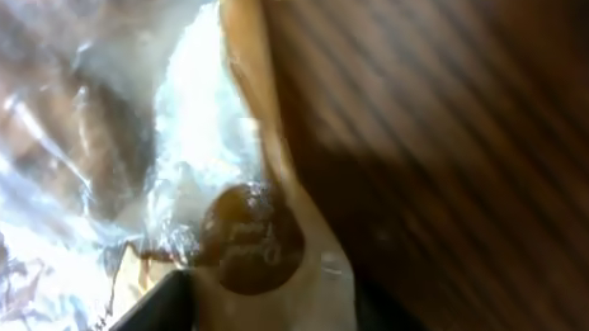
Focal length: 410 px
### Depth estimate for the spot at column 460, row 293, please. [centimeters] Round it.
9 centimetres

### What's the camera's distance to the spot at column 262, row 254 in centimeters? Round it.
8 centimetres

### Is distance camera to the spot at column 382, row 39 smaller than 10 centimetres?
yes

